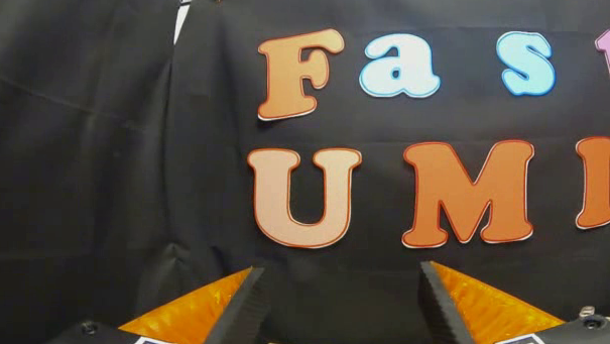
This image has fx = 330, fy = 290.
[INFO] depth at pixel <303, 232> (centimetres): 87.4
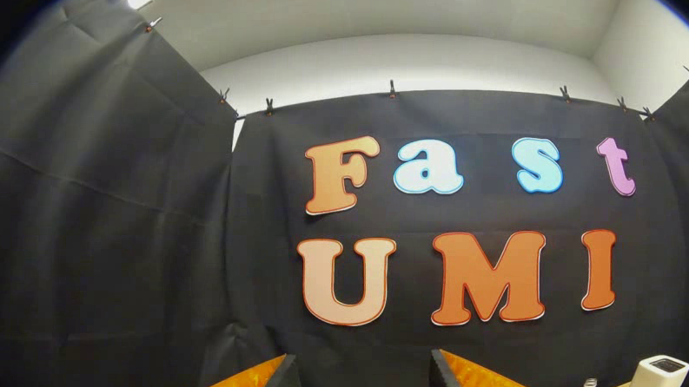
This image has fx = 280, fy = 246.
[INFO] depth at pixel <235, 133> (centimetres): 121.0
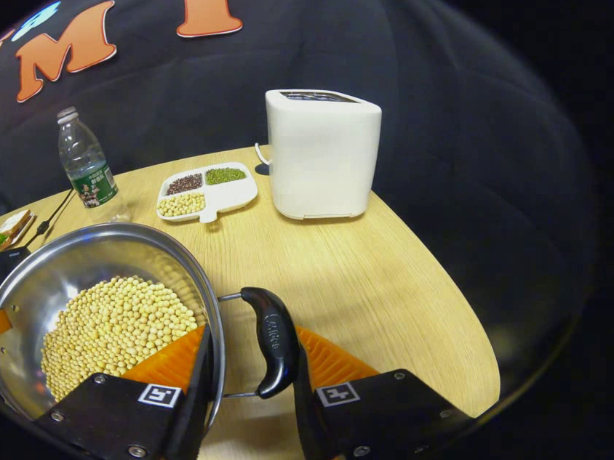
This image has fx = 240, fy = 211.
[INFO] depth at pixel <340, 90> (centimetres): 52.0
